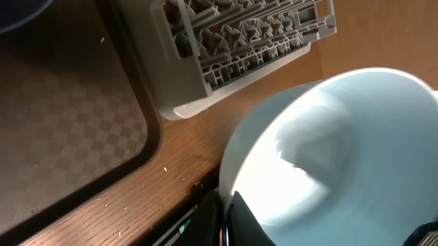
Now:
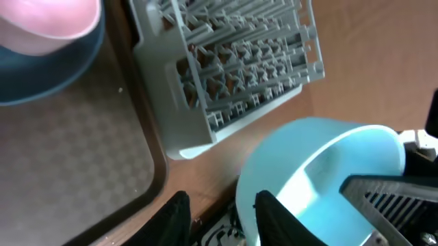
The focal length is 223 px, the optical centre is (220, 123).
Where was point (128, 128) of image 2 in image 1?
[115, 84]
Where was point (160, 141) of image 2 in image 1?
[152, 99]
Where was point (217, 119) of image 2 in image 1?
[216, 77]
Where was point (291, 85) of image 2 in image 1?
[298, 44]
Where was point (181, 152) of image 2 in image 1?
[175, 110]
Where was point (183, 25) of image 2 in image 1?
out of view
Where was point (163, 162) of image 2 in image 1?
[157, 122]
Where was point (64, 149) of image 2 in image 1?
[41, 105]
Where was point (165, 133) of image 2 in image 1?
[157, 90]
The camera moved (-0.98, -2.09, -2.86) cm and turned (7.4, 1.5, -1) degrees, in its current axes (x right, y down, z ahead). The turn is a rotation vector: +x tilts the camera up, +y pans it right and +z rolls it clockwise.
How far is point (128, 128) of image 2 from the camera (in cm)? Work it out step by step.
Same point in image 1: (115, 84)
Lens distortion: small
With the camera's turn undone = (115, 84) rotated by (-7.4, -1.5, 1) degrees = (110, 111)
Disparity in x = 110 - 128 = -18 px
Pixels from centre = 110 - 220 = -110 px
Depth = (focal length × move right - pixels from centre × move ahead) / disparity = (223 × (-0.98) - (-110) × (-2.86)) / (-18) = (-218.54 - 314.6) / (-18) = -533.14 / (-18) = 29.6 cm
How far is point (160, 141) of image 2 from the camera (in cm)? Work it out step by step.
Same point in image 1: (152, 99)
Lens distortion: small
With the camera's turn undone = (152, 99) rotated by (-7.4, -1.5, 1) degrees = (146, 127)
Disparity in x = 146 - 160 = -14 px
Pixels from centre = 146 - 220 = -74 px
Depth = (focal length × move right - pixels from centre × move ahead) / disparity = (223 × (-0.98) - (-74) × (-2.86)) / (-14) = (-218.54 - 211.64) / (-14) = -430.18 / (-14) = 30.7 cm
